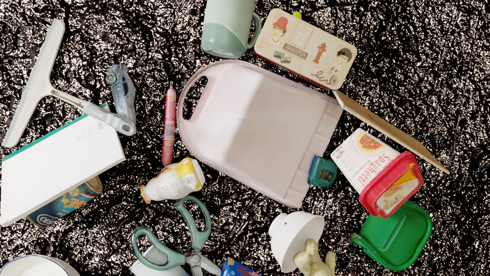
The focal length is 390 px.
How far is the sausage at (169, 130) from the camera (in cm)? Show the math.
Endpoints: (171, 85), (166, 165)
True span ≈ 14.6 cm
Span in pixels = √((171 - 166)² + (165 - 85)²) = 80 px
Distance = focal length × true span / span in pixels = 390 × 14.6 / 80 = 71.2 cm
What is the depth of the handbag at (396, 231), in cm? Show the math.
Endpoints: (418, 205), (373, 260)
True span ≈ 13.2 cm
Span in pixels = √((418 - 373)² + (260 - 205)²) = 71 px
Distance = focal length × true span / span in pixels = 390 × 13.2 / 71 = 72.5 cm
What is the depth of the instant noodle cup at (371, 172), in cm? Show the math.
Endpoints: (348, 137), (407, 200)
True span ≈ 15.2 cm
Span in pixels = √((407 - 348)² + (200 - 137)²) = 86 px
Distance = focal length × true span / span in pixels = 390 × 15.2 / 86 = 68.9 cm
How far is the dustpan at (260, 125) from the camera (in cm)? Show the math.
Endpoints: (180, 94), (322, 156)
True span ≈ 29.2 cm
Span in pixels = √((322 - 180)² + (156 - 94)²) = 155 px
Distance = focal length × true span / span in pixels = 390 × 29.2 / 155 = 73.5 cm
